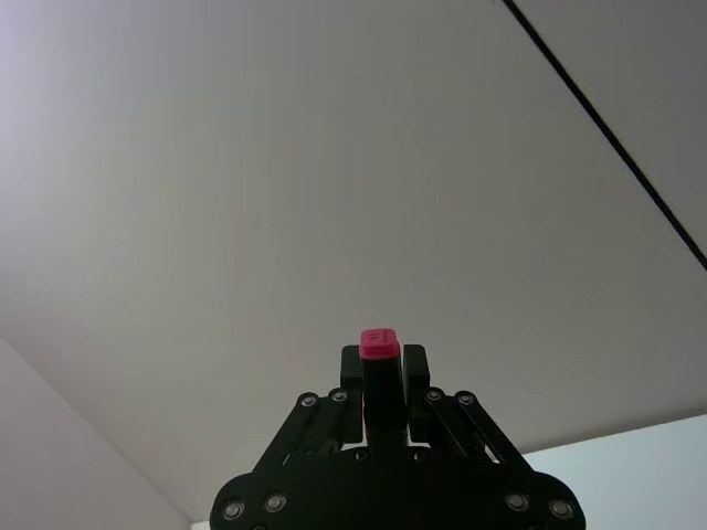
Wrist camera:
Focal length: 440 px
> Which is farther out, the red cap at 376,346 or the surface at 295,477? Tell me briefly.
Farther: the red cap at 376,346
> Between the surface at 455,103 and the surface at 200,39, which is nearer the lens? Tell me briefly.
The surface at 455,103, I think.
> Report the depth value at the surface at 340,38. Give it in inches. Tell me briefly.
Somewhere near 11.7 inches.
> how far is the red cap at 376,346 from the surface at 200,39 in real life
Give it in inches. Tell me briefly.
roughly 12.3 inches
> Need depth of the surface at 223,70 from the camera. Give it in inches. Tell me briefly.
Estimated at 13.7 inches.
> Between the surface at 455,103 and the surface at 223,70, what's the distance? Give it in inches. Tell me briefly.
About 7.4 inches.
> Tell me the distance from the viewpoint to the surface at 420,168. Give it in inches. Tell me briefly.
It's 12.7 inches away.
